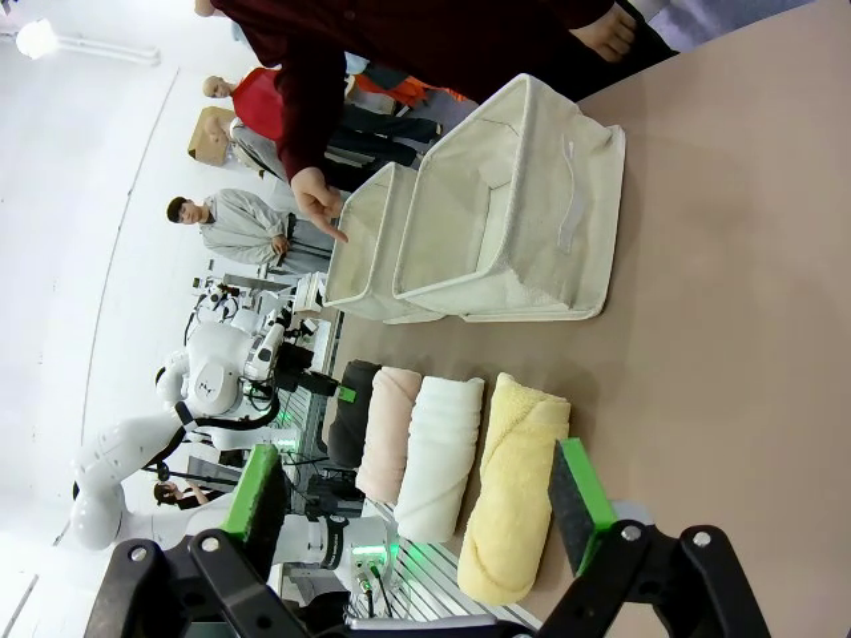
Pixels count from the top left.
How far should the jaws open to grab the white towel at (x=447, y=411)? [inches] 3.1 inches.
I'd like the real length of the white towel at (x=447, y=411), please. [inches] 8.0 inches.
